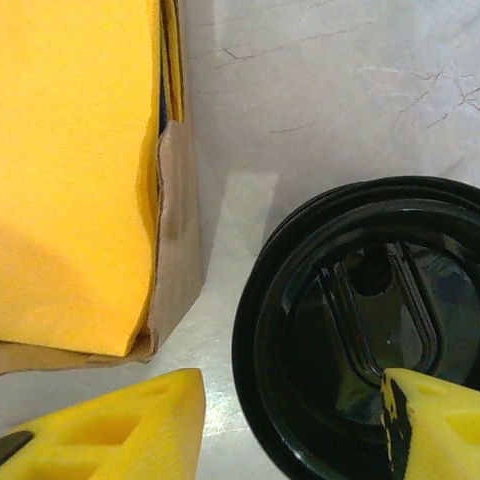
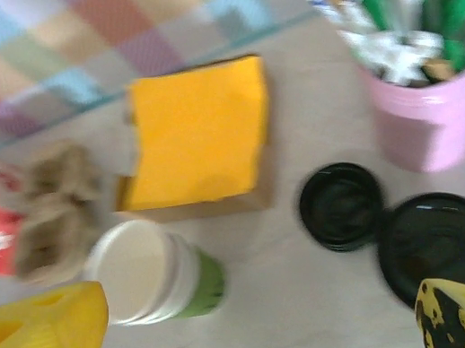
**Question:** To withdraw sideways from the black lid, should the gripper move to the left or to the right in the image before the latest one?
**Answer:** left

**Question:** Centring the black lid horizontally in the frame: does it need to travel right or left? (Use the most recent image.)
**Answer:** left

